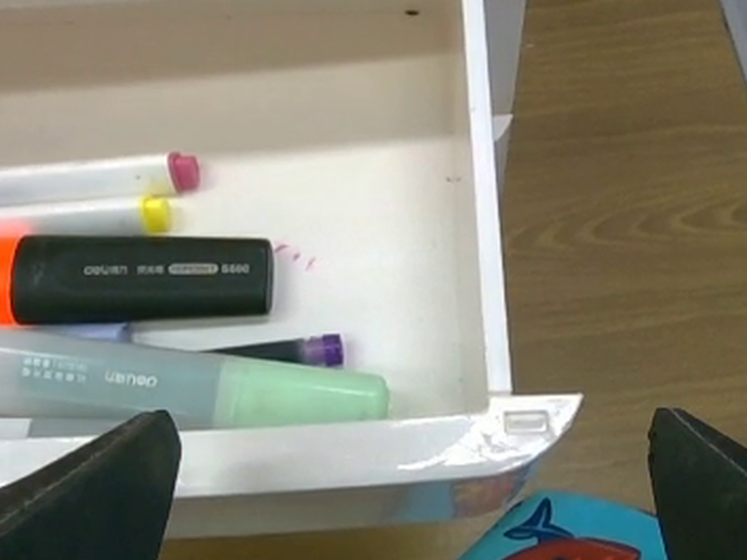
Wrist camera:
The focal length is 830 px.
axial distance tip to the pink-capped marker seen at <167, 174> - 0.119m
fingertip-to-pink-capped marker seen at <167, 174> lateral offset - 0.078m left
